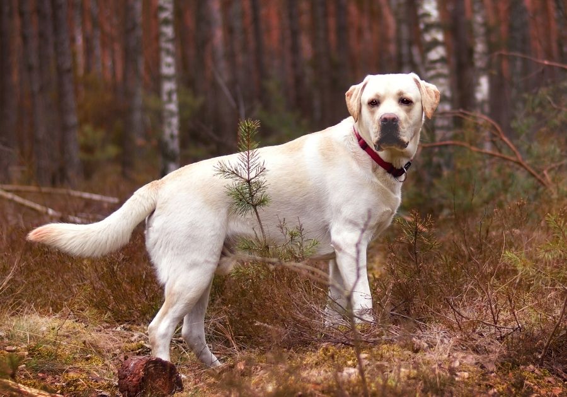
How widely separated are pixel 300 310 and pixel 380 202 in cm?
86

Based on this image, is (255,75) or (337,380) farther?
(255,75)

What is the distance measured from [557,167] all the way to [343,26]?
43.4 ft

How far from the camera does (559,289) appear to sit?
413 cm

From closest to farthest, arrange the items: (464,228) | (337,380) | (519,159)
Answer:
1. (337,380)
2. (464,228)
3. (519,159)

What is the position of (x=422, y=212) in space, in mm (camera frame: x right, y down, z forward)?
(1438, 140, 6691)

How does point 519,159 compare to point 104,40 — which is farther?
point 104,40

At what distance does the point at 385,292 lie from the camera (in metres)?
4.12

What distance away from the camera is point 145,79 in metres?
29.9

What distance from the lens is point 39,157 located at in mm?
11867

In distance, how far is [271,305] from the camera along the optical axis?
3.85 metres

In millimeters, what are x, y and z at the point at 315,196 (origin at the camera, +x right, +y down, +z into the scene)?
(207, -10, 4199)

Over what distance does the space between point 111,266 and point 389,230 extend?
273 cm

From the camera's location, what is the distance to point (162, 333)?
12.8 ft

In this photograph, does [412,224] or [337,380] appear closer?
[337,380]

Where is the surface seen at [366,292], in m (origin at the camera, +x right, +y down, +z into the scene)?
(0.51, 0.58, 3.97)

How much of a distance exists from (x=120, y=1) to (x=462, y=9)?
21366mm

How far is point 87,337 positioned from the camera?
441cm

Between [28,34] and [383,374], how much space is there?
40.2ft

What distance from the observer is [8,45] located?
1340 cm

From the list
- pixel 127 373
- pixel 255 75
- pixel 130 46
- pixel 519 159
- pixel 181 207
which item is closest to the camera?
pixel 127 373

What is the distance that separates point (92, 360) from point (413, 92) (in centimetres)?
266

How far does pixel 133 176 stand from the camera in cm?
1133
